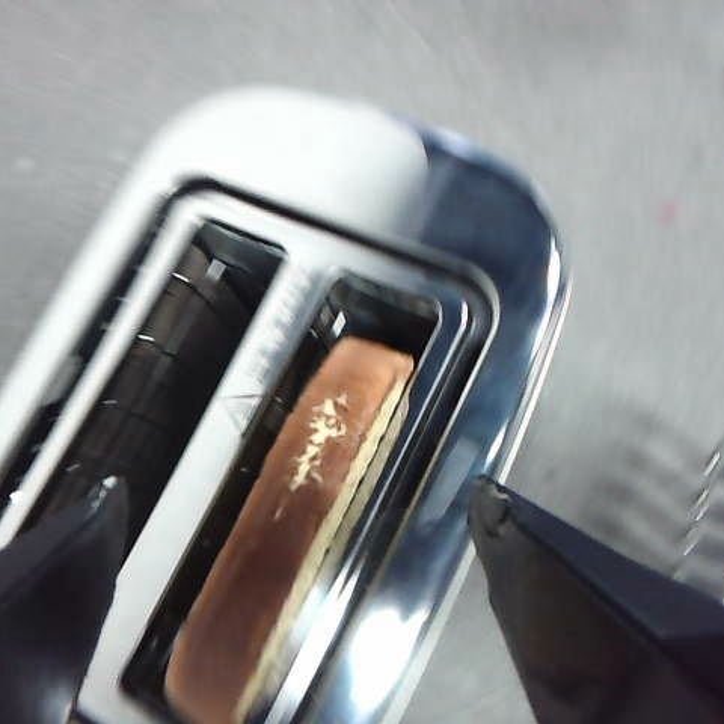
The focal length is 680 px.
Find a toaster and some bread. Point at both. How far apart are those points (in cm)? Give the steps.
Toaster: pixel (285, 222), depth: about 22.8 cm
Bread: pixel (243, 614), depth: about 15.1 cm
Difference across the image: about 10.3 cm
Depth difference = 22.8 - 15.1 = 7.7 cm
Total distance = sqrt(difference across the image^2 + depth difference^2) = sqrt(10.3^2 + 7.7^2) = 12.9 cm
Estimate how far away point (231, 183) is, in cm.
23.6
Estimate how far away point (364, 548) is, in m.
0.19
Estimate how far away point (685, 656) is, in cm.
7.3
